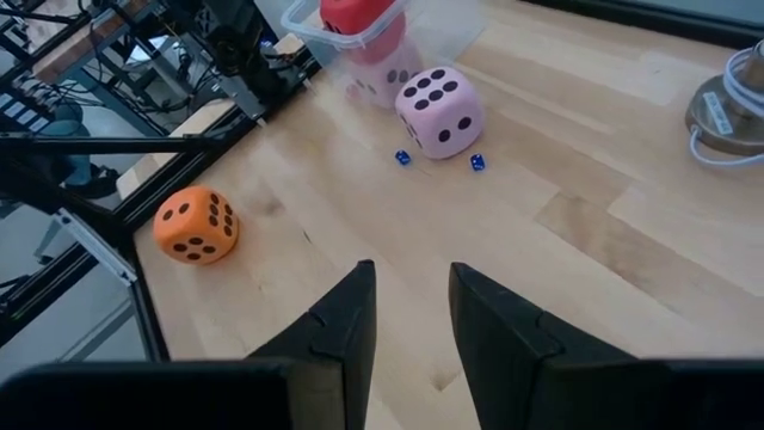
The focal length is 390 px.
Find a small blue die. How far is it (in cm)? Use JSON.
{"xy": [401, 155], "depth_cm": 50.2}
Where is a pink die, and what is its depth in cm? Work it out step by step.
Position in the image: (438, 106)
Endpoints: (418, 75), (465, 147)
Size in the image = √((465 − 418)² + (147 − 75)²) = 86 px
Real size ≈ 10.3 cm
Distance = focal length × real size ÷ size in the image = 390 × 10.3 ÷ 86 = 46.7 cm
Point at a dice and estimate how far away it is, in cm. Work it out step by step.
Position in the image: (195, 220)
Endpoints: (169, 255), (225, 199)
Size in the image = √((225 − 169)² + (255 − 199)²) = 79 px
Real size ≈ 10.3 cm
Distance = focal length × real size ÷ size in the image = 390 × 10.3 ÷ 79 = 50.8 cm
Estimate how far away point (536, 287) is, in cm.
36.4
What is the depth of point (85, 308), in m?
1.837
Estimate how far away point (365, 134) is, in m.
0.568
